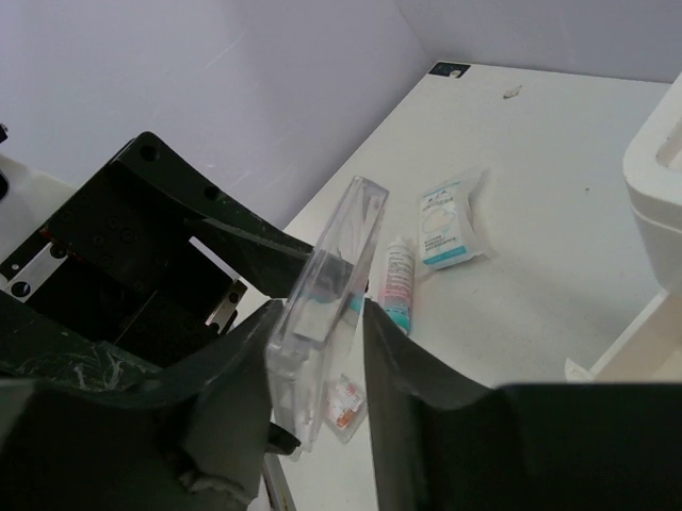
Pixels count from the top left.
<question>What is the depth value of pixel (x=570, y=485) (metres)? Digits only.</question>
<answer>0.029</answer>
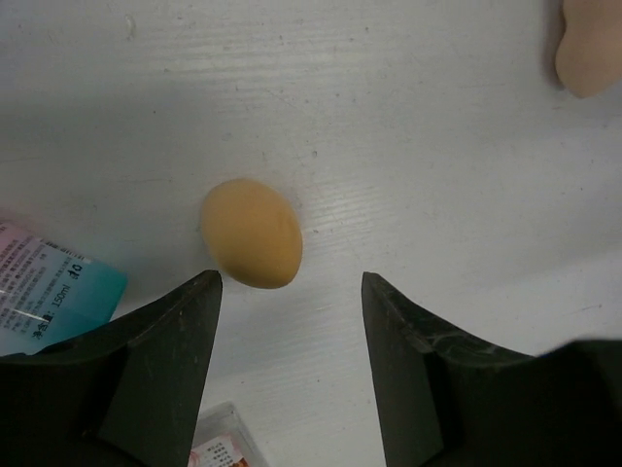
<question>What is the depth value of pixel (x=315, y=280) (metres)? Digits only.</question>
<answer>0.202</answer>
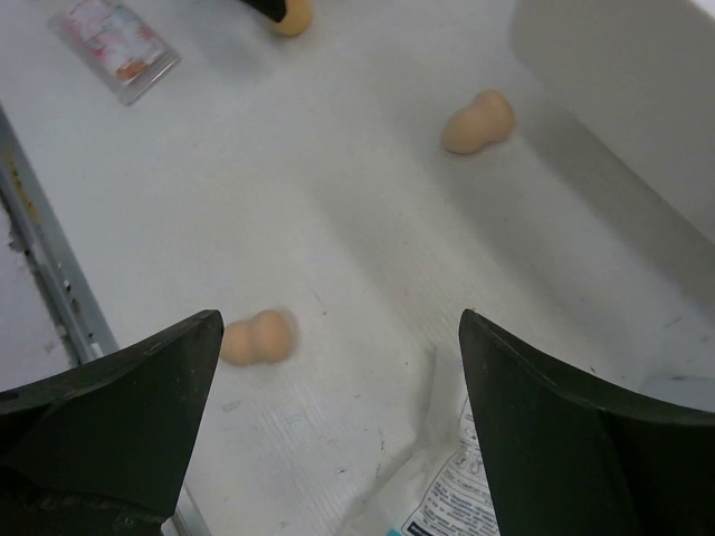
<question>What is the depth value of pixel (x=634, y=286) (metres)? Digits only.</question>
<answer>0.324</answer>
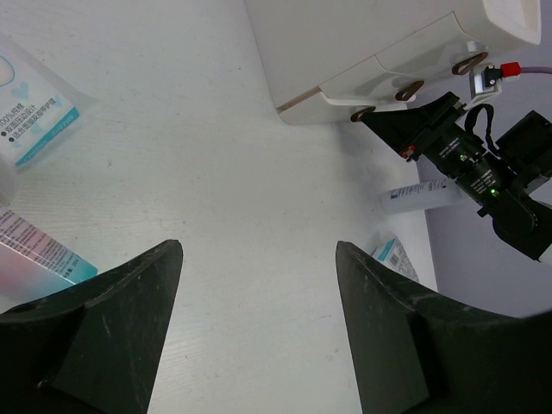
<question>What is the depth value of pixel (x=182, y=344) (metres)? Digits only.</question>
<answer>0.324</answer>
